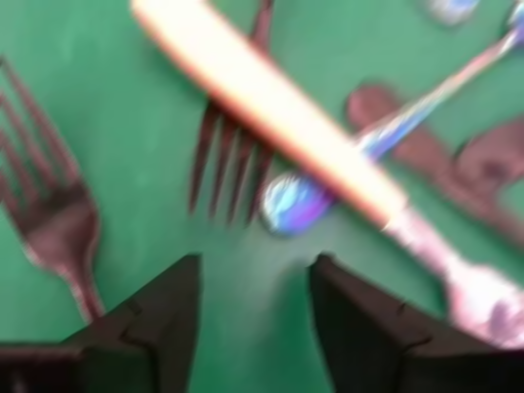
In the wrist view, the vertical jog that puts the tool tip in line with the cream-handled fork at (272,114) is 4.3 cm up.
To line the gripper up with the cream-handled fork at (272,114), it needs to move 0.7 cm to the right.
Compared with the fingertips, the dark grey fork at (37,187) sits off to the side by 6.8 cm to the left.
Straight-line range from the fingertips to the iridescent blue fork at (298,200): 3.0 cm.
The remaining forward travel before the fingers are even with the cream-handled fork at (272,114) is 2.1 cm.
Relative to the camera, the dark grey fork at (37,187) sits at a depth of 11.7 cm.
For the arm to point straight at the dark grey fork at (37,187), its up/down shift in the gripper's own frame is 2.1 cm up.
